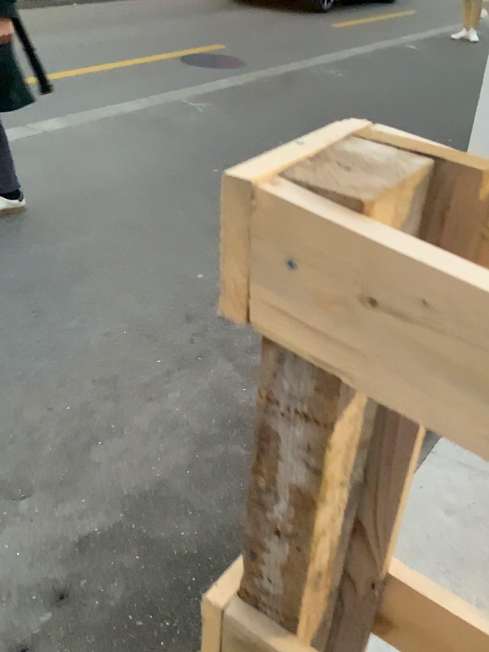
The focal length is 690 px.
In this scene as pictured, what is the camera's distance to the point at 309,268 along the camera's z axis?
1.71ft

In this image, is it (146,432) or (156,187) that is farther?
(156,187)

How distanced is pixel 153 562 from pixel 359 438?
1.08m

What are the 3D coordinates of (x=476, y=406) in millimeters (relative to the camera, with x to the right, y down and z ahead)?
(163, 56, 482)

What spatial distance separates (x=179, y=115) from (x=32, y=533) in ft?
12.9

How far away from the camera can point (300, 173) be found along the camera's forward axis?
54cm

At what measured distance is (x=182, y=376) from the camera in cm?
225

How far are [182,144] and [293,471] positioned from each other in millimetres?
4051

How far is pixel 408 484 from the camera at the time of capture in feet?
4.15

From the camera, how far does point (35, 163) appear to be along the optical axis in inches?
162

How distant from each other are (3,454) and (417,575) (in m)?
1.35

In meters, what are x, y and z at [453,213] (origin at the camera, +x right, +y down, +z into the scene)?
(0.18, -0.10, 0.60)

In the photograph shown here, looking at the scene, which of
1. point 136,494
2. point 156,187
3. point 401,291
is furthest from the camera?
point 156,187

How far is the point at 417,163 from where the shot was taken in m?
0.57

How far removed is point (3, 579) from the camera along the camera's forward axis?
1.53 metres

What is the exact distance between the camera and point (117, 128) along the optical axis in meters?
4.79

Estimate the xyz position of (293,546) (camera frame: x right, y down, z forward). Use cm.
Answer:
(5, 23, 72)

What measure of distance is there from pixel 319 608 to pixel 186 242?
2548 millimetres

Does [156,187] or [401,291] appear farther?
[156,187]

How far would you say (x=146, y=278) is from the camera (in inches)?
113

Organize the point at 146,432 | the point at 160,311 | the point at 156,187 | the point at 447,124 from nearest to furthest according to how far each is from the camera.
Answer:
1. the point at 146,432
2. the point at 160,311
3. the point at 447,124
4. the point at 156,187

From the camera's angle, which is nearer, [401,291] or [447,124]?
[401,291]

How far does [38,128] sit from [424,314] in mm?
4678
